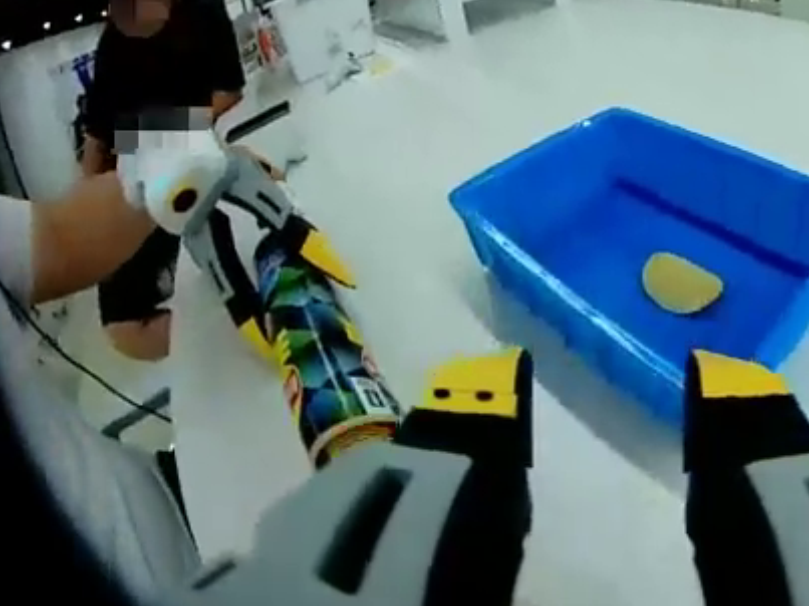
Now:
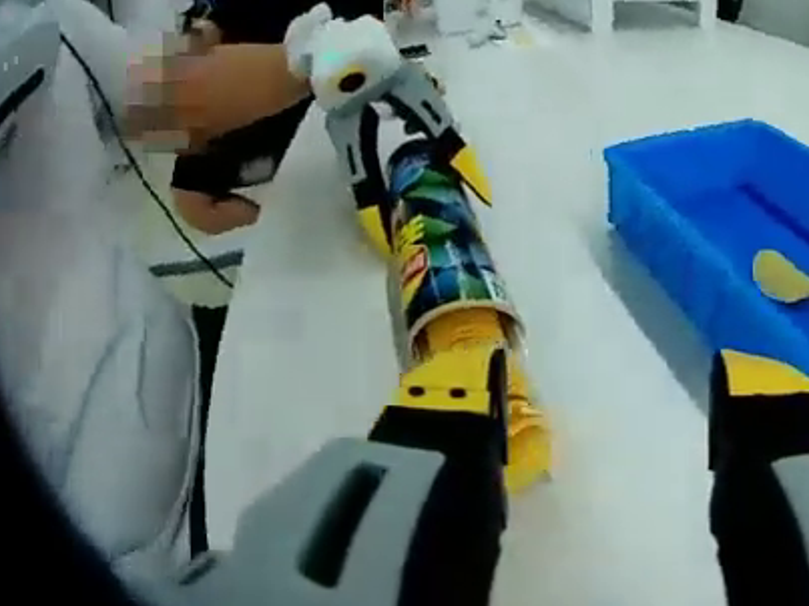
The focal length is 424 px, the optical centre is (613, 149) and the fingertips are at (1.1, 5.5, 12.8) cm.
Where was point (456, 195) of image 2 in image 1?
[316, 290]
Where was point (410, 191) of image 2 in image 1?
[272, 300]
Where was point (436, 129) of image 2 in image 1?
[278, 221]
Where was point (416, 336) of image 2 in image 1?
[317, 457]
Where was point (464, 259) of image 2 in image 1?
[335, 369]
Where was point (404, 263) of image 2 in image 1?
[279, 387]
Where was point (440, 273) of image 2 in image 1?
[314, 395]
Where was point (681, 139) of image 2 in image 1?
[531, 156]
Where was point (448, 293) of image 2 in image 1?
[326, 417]
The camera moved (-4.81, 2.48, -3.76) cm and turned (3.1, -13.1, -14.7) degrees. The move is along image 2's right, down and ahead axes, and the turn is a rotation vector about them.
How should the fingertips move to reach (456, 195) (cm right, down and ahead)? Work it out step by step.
Match in image 1: (316, 290)
Lens distortion: too large to triangulate
Estimated depth ~ 29.0 cm
Right of the camera ~ -11.3 cm
Down from the camera ~ 3.4 cm
From the fingertips = (right, down, depth) - fingertips = (-11.3, 3.4, 29.0) - (1.1, 5.5, 12.8) = (-12.4, -2.1, 16.2) cm
Would closing now pinch that exact spot? no
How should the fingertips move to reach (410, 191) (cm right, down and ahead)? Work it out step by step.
Match in image 1: (272, 300)
Lens distortion: too large to triangulate
Estimated depth ~ 28.3 cm
Right of the camera ~ -14.8 cm
Down from the camera ~ 3.1 cm
From the fingertips = (right, down, depth) - fingertips = (-14.8, 3.1, 28.3) - (1.1, 5.5, 12.8) = (-15.9, -2.4, 15.5) cm
Would closing now pinch that exact spot? no
